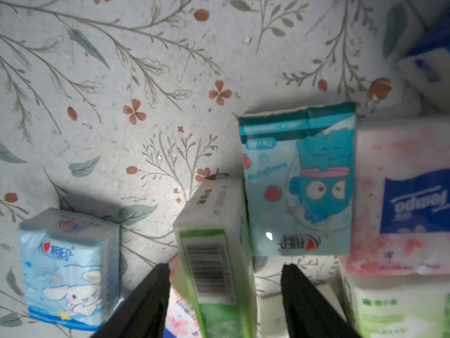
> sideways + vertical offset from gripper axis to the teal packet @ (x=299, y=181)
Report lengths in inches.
right by 1.4, up by 1.6
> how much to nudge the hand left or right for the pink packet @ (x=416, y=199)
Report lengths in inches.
right by 3.5
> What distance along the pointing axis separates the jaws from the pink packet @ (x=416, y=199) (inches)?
0.5
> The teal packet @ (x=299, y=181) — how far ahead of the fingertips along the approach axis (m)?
0.018
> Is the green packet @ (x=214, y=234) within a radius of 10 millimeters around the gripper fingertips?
no
